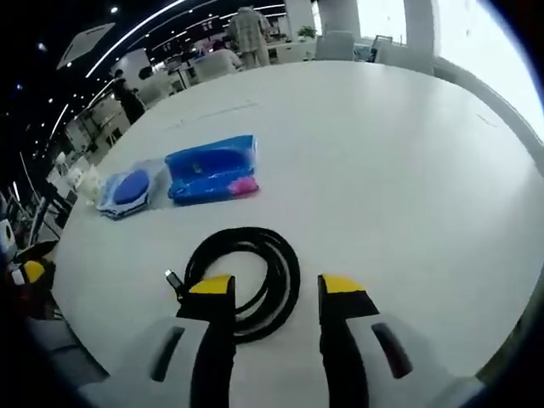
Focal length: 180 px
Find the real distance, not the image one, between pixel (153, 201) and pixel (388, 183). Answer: 32.4 centimeters
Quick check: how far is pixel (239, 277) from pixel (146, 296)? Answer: 11.8 centimeters
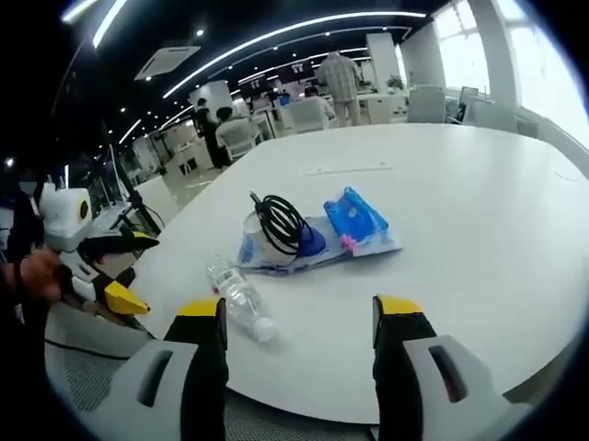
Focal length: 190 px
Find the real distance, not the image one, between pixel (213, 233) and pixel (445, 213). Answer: 53.5 centimeters
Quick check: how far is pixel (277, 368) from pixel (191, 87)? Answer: 637.4 centimeters
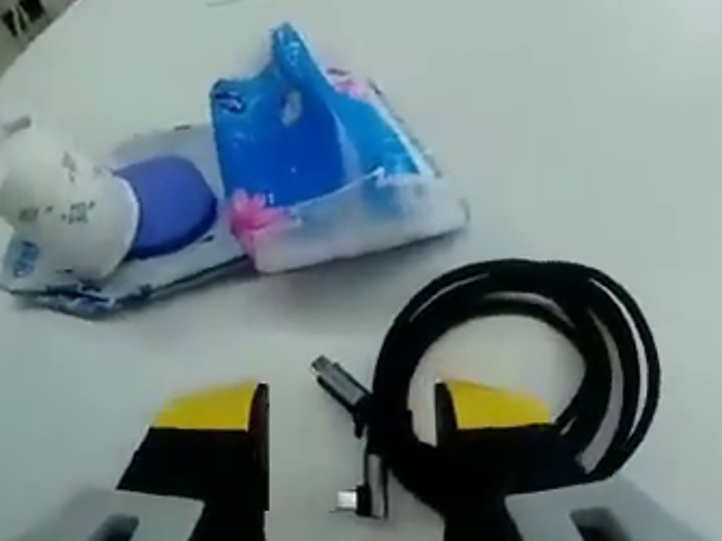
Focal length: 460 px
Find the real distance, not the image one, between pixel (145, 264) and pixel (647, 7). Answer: 41.0 centimeters
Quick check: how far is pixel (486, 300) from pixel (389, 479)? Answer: 8.2 centimeters
